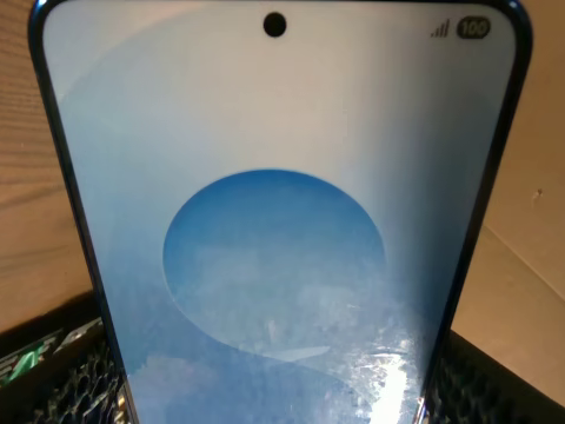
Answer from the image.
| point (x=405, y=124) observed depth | 0.062 m |
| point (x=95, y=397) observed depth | 0.082 m |
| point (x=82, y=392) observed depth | 0.076 m |
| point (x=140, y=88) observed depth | 0.061 m |
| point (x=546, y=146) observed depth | 0.764 m |
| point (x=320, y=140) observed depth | 0.063 m |
